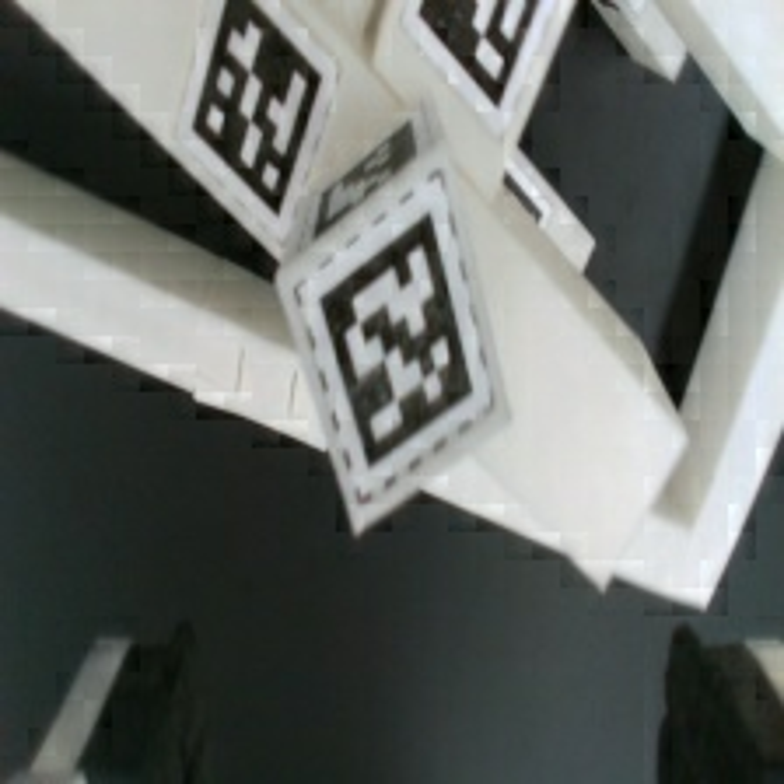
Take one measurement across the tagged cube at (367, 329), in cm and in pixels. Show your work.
Physical span ≈ 3.0 cm
Edges: (302, 350), (479, 295)
Apparent span = √((479 − 302)² + (350 − 295)²) = 185 px
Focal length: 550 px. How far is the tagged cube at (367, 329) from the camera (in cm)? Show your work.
Depth = focal length × physical span / apparent span = 550 × 3.0 / 185 = 8.9 cm
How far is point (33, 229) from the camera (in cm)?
19.5
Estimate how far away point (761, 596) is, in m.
0.28
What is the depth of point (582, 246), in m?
0.20
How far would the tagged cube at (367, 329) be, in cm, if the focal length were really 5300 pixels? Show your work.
Depth = focal length × physical span / apparent span = 5300 × 3.0 / 185 = 85.9 cm
